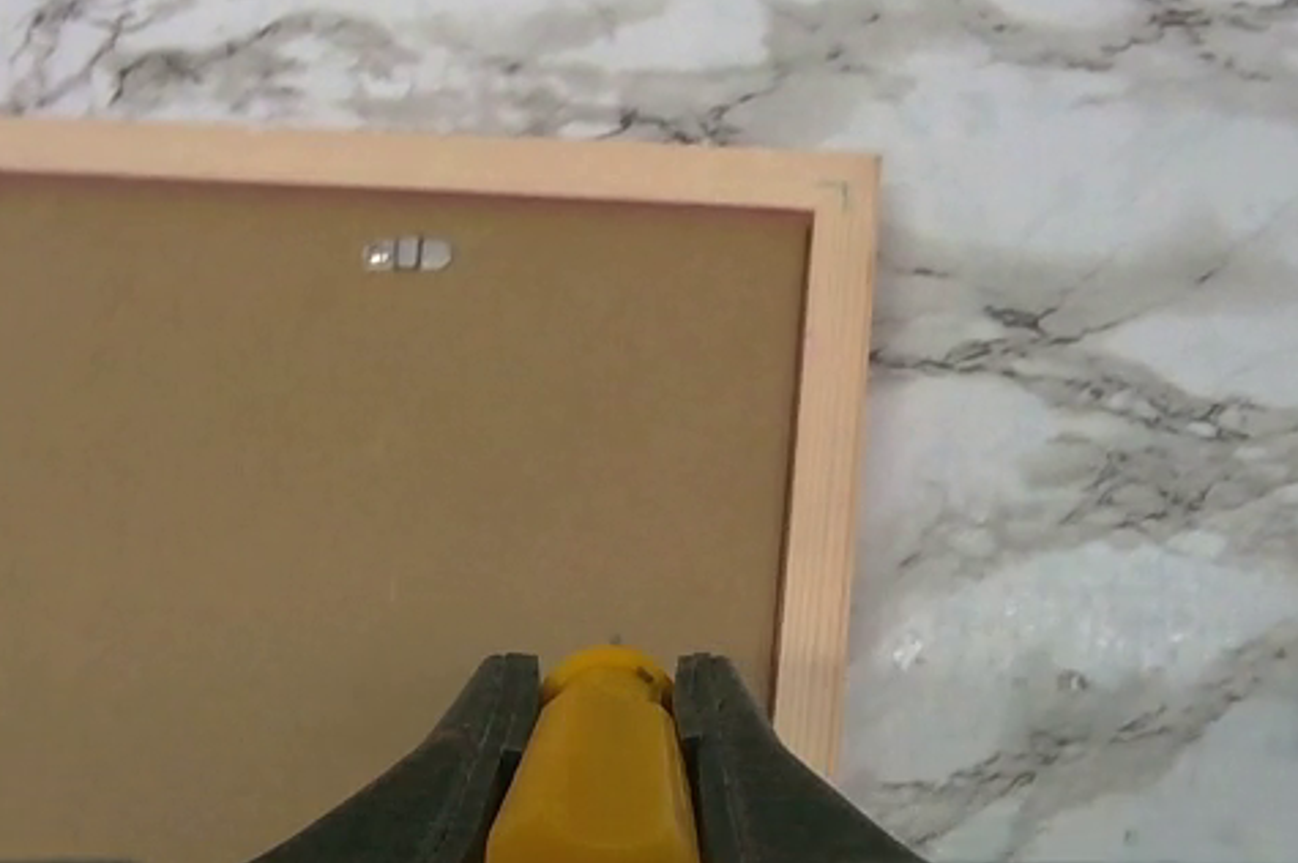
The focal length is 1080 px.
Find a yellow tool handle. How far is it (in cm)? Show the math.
Position in the image: (594, 861)
Edges: (492, 828), (698, 858)
Size in pixels = sqrt((698 - 492)^2 + (858 - 828)^2) = 208 px
Physical size ≈ 1.6 cm
Depth = focal length * physical size / size in pixels = 1080 * 1.6 / 208 = 8.3 cm
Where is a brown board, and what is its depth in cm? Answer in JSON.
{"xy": [170, 501], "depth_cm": 27.7}
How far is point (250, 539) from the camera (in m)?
0.274
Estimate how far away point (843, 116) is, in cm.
28.4
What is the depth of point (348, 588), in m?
0.270
